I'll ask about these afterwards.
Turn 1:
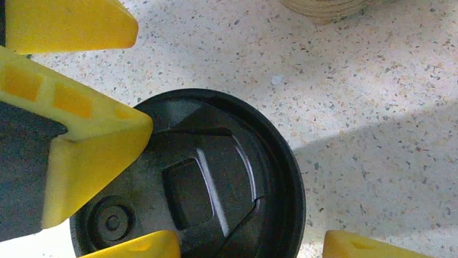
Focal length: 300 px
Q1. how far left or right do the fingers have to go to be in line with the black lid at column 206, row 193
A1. Left: 1.4 cm.

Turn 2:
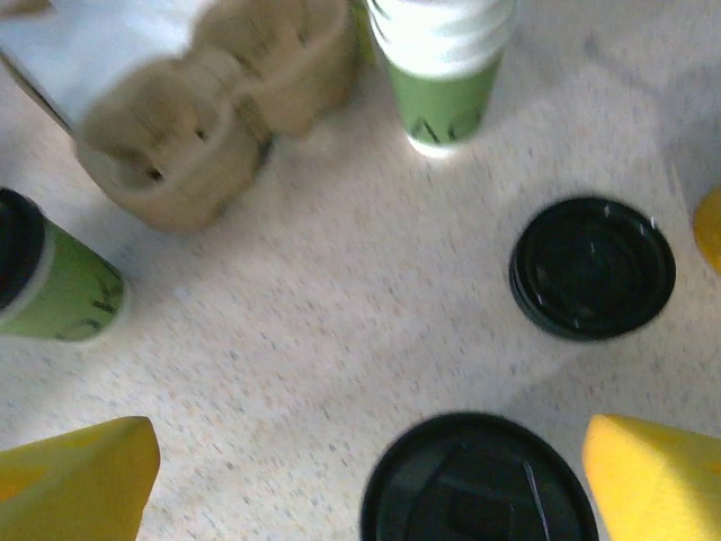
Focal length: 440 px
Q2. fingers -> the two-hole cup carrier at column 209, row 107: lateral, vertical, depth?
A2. Left: 10.8 cm, up: 4.2 cm and forward: 25.3 cm.

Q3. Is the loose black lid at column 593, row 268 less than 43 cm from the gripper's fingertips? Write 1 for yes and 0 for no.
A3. 1

